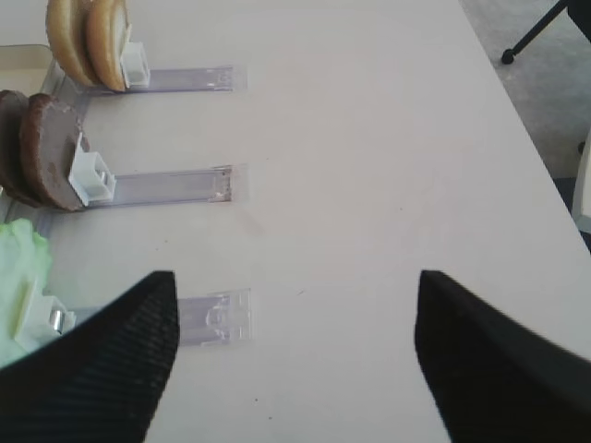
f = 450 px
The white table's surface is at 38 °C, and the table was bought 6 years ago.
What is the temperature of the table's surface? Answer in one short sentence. The table's surface is at 38 °C.
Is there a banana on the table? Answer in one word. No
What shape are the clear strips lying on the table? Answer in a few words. Long and rectangular
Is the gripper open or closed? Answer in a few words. It is open
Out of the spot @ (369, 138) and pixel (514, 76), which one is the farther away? pixel (514, 76)
